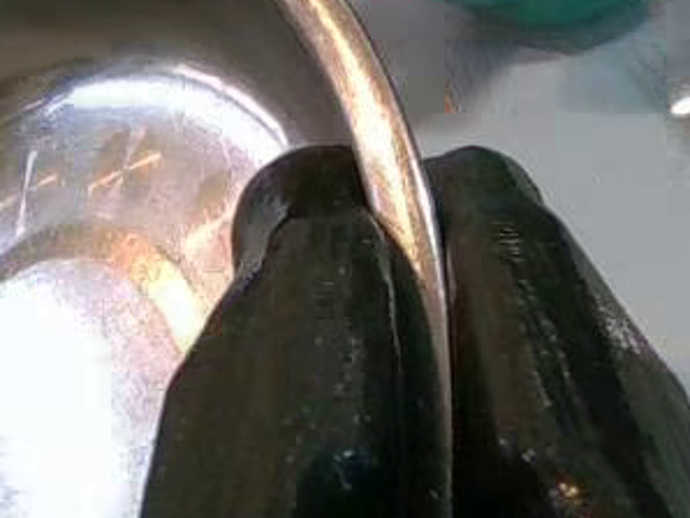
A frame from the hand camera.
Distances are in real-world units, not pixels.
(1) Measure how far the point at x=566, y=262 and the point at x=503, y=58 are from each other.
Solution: around 18.6 centimeters
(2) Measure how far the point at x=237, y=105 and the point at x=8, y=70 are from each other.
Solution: around 5.0 centimeters
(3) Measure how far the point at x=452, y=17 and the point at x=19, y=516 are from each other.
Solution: around 18.8 centimeters
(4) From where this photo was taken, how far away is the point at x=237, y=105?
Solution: around 13.8 centimeters
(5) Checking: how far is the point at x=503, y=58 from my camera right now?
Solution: around 24.9 centimeters
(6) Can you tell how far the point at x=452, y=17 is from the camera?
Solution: around 27.2 centimeters
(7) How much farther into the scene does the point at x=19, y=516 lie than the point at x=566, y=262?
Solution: around 6.8 centimeters
